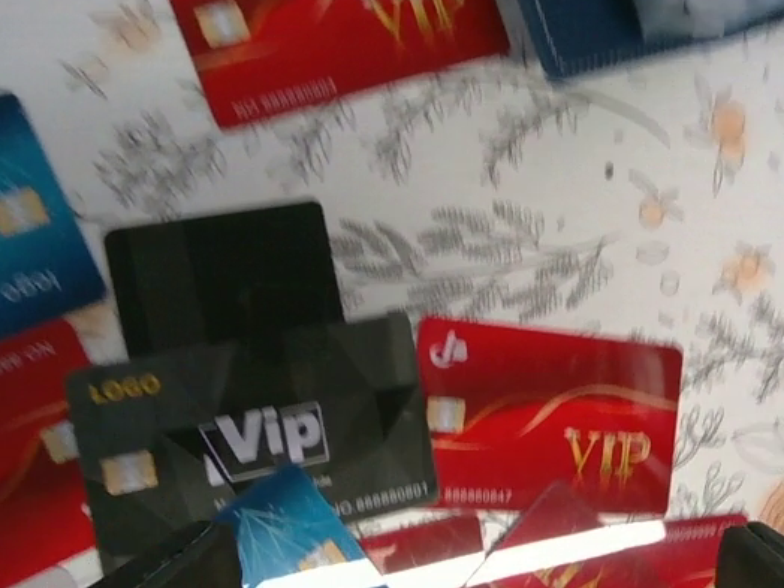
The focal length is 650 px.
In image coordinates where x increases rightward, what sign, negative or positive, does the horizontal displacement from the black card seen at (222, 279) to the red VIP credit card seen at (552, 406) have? Positive.
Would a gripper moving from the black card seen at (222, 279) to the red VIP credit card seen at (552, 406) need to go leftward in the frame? No.
